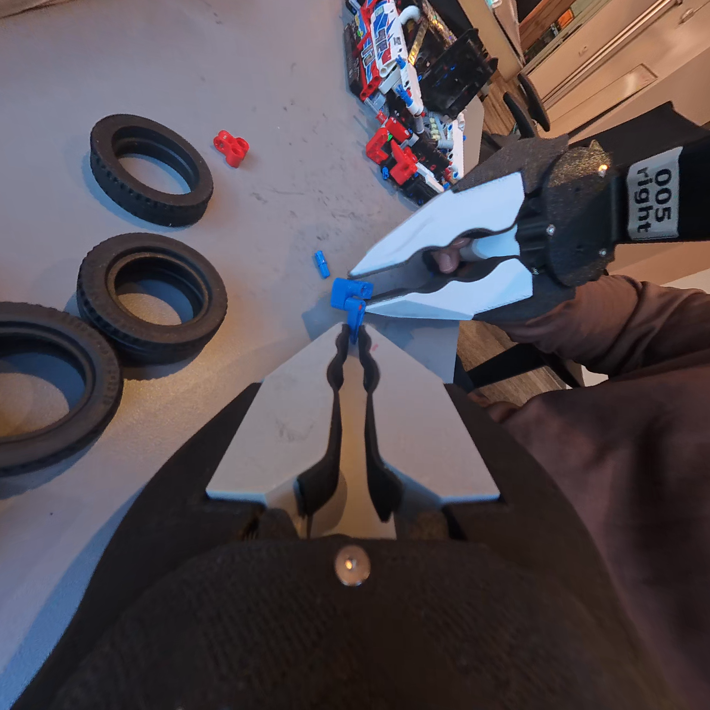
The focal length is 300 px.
Between the part-built model at pixel (404,93) and the red connector at pixel (231,148), what's closest to the camera?
The red connector
what is distance of the grey table at pixel (191,54) to the camera
Roughly is fine. Spell it out.
Seventeen centimetres
How far do you reckon the loose blue pin at pixel (321,264) is from the grey table at pixel (191,54)? Roughly is fine. Spell it out.
Fourteen centimetres
Quick one: depth of pixel (394,292)? Roughly is fine. Spell it out.
Fifteen centimetres
Q: distance between the part-built model at pixel (404,93) and the red connector at pixel (231,148)? Roughly is fine. Spell it out.
Sixteen centimetres
Tell me the distance between pixel (676,291) and pixel (384,183). Roughly is fine. Spell it out.
Thirty-four centimetres
Find the depth of the loose blue pin at pixel (321,264). Roughly is fine. Spell it out.
Eighteen centimetres
